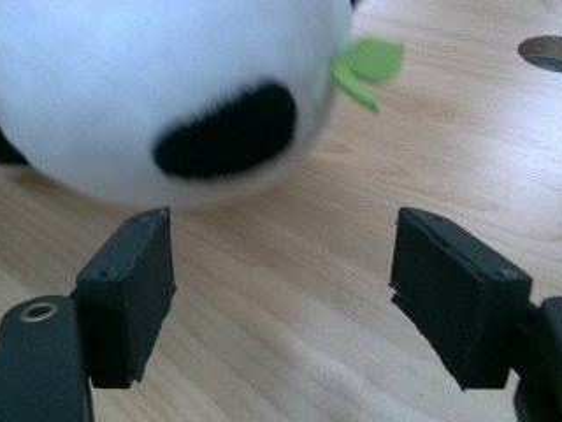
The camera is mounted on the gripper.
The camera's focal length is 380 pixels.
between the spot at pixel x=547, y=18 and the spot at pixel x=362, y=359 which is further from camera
I think the spot at pixel x=547, y=18.
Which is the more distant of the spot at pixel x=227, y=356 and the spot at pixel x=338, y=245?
Probably the spot at pixel x=338, y=245.
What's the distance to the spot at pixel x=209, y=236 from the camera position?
Roughly 198mm from the viewpoint.
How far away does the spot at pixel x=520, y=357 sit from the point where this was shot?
72mm or so.
